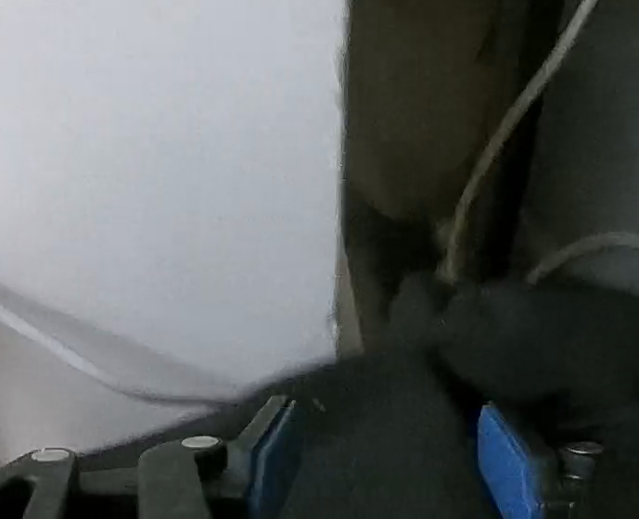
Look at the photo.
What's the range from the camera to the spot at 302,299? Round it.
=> The spot at 302,299 lies at roughly 28 cm from the camera.
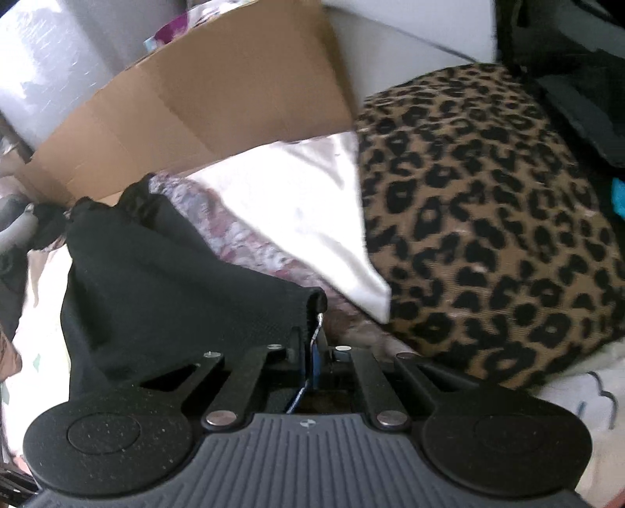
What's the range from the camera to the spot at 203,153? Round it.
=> The spot at 203,153 lies at roughly 41 cm from the camera.
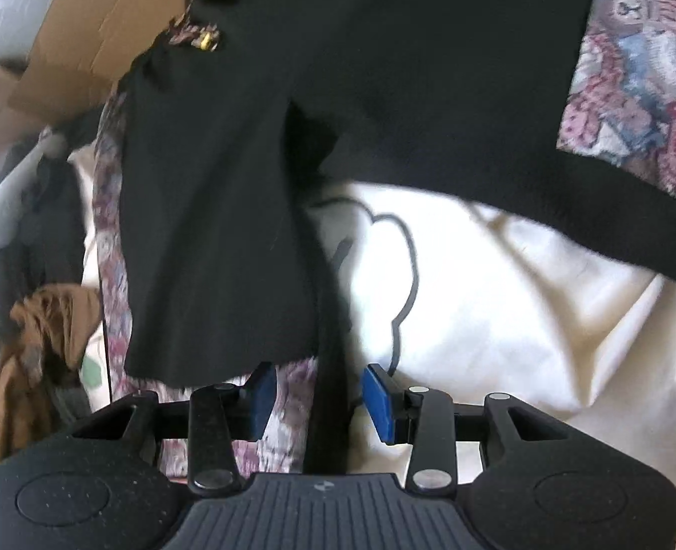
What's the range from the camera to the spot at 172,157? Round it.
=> The spot at 172,157 lies at roughly 29 cm from the camera.
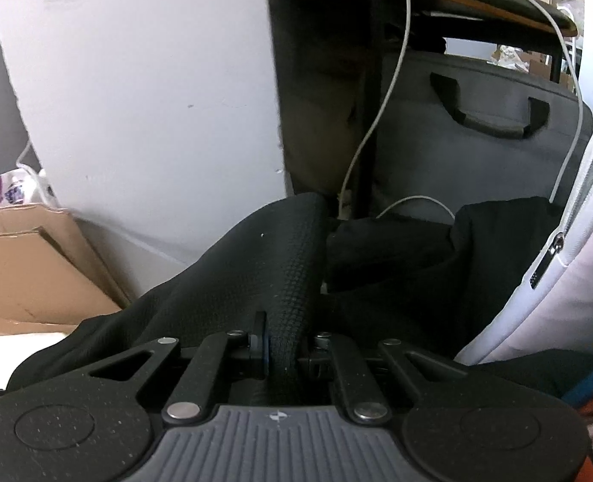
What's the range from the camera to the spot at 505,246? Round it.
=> The spot at 505,246 lies at roughly 27 cm from the camera.
